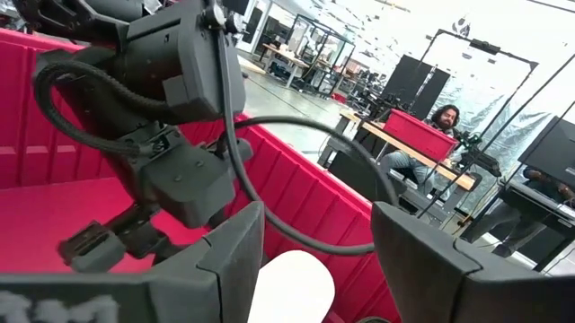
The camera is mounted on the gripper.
[request] Looking at the red bin at column 416, row 134, how wide is it?
[reply] 0.20 m
[request] Give an estimate of the overall length of the red bin at column 416, row 134.
[reply] 0.53 m
